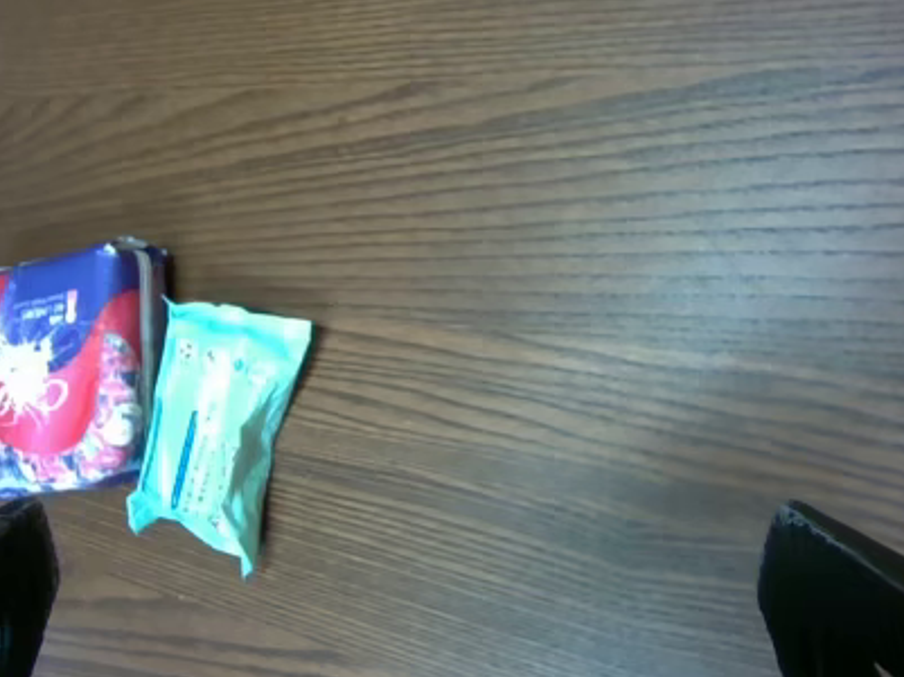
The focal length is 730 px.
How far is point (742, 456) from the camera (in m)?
0.292
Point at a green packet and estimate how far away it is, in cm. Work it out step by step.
Pixel: (233, 355)
Opposite edges: (196, 532), (241, 309)
Span in pixels = sqrt((241 - 196)^2 + (532 - 309)^2) = 227 px
True span: about 11.4 cm
Distance from the camera = focal length * true span / span in pixels = 730 * 11.4 / 227 = 36.7 cm
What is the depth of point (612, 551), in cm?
30.9
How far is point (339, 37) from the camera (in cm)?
39.1
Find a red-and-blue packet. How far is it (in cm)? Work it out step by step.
Pixel: (57, 319)
Opposite edges: (55, 258), (55, 490)
Span in pixels = 490 - 258 = 232 px
True span: about 12.0 cm
Distance from the camera = focal length * true span / span in pixels = 730 * 12.0 / 232 = 37.8 cm
